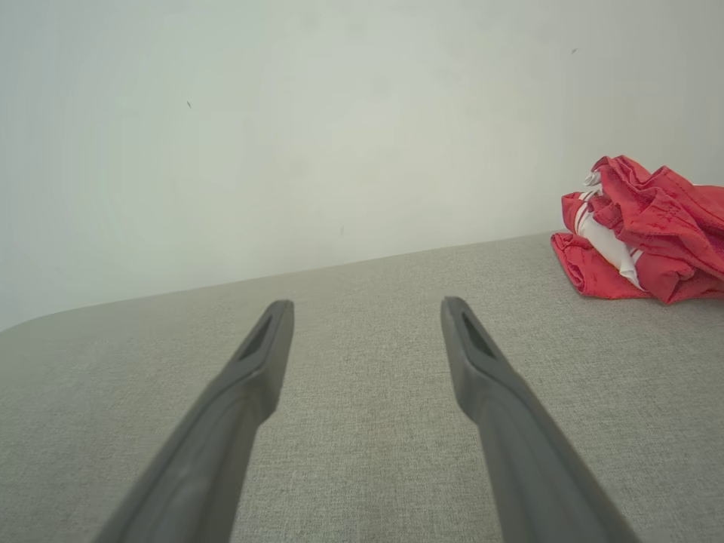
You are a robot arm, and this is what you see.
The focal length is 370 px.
How far into the scene is the garment at x=697, y=237, counting from the camera (m)?
Approximately 0.250 metres

How far into the scene is the point at x=13, y=65, counting from the camera (m)?
Approximately 0.613 metres

How far into the scene is the point at x=712, y=456, counting from the camera (m)?
Approximately 0.168 metres

How far into the scene is the point at x=96, y=111, counting from the camera (m)?
Approximately 0.628 metres

How far into the scene is the point at x=374, y=405, counting from the camera (m)?
Approximately 0.243 metres

How far into the scene is the point at x=66, y=452, counting from the camera (m)?
Approximately 0.249 metres

Range to the point at x=323, y=372 (m)?
Approximately 0.279 metres

If I'm looking through this camera, how far away is the point at x=345, y=39 (m)?
Approximately 0.559 metres

